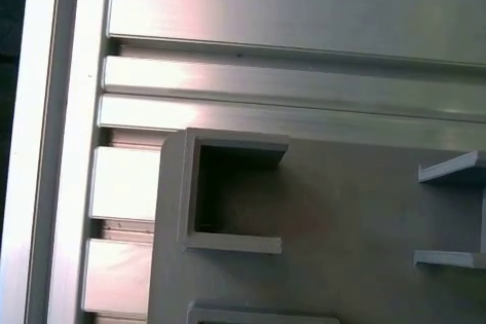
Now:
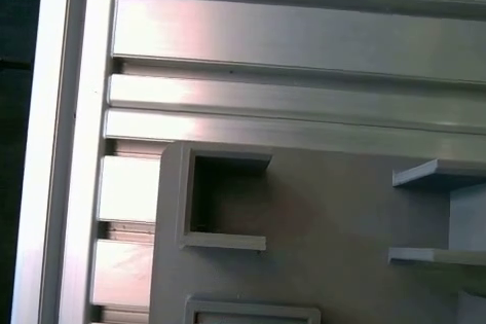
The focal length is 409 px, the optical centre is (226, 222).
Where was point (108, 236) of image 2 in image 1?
[102, 235]
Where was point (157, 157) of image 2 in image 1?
[157, 149]
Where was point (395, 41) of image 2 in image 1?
[421, 22]
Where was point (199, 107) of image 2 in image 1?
[205, 93]
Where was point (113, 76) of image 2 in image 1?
[109, 58]
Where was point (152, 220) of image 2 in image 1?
[151, 218]
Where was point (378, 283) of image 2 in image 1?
[402, 289]
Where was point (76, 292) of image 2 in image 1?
[66, 297]
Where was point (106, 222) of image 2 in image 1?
[100, 220]
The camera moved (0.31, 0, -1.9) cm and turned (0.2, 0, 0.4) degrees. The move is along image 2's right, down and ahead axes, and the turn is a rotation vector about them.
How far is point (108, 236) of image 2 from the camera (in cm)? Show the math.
Same point in image 1: (102, 235)
Lens distortion: small
With the camera's turn undone = (102, 235) rotated by (-0.2, 0, -0.4) degrees = (102, 237)
Shift in x = 102 − 108 = -6 px, too small to triangulate
Estimated depth ≈ 19.9 cm
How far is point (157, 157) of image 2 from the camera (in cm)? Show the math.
Same point in image 1: (157, 149)
Lens distortion: small
With the camera's turn undone = (157, 149) rotated by (-0.2, 0, -0.4) degrees = (157, 151)
Shift in y = 151 − 157 = -6 px, too small to triangulate
Estimated depth ≈ 19.7 cm
